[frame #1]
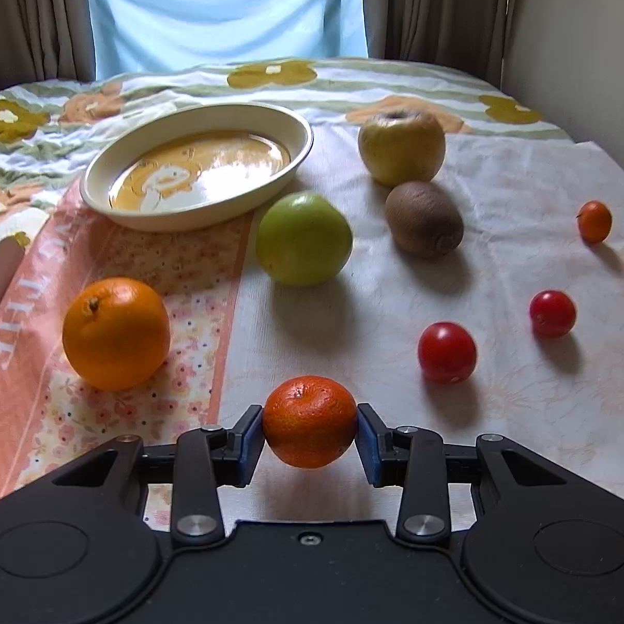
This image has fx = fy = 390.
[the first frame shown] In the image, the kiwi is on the right.
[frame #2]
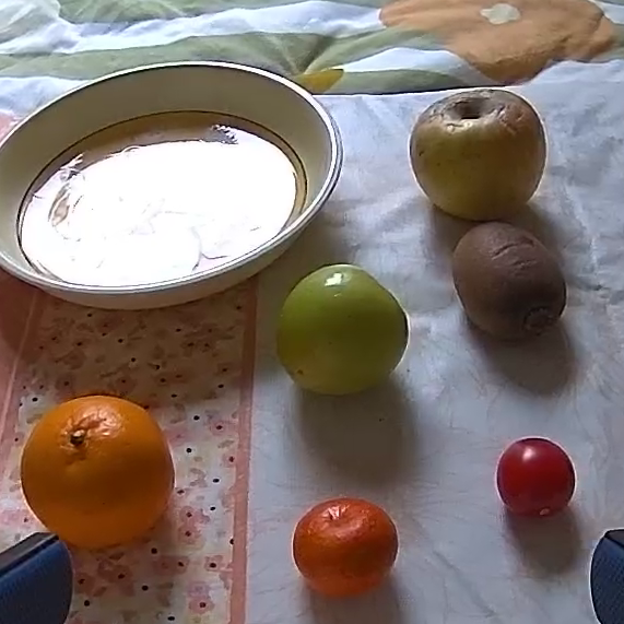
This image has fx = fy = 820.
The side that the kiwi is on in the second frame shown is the right.
